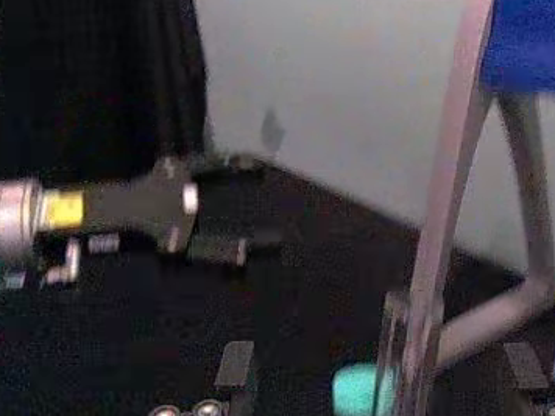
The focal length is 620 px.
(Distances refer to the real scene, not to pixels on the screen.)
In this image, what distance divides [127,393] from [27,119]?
0.612 meters

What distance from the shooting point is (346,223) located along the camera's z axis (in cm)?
67.3

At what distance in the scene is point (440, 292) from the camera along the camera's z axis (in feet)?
1.336

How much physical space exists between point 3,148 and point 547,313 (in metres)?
0.783

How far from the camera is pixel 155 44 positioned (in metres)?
0.963

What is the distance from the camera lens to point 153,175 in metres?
0.428

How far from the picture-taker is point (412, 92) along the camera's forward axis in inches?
23.92

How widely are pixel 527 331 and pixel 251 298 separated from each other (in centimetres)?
23.3

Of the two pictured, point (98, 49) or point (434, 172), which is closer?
point (434, 172)

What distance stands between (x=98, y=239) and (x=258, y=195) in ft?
1.296

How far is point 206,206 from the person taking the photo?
0.769m

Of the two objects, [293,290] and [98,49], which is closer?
[293,290]

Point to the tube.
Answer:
(401,385)

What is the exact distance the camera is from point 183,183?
1.391ft

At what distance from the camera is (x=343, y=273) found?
57.5cm

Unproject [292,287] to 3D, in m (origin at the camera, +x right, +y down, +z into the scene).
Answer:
(0.015, 0.071, 0.560)

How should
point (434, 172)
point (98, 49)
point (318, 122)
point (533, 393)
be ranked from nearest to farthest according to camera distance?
1. point (533, 393)
2. point (434, 172)
3. point (318, 122)
4. point (98, 49)

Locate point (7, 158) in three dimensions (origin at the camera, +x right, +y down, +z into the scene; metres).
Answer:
(-0.391, -0.075, 0.940)
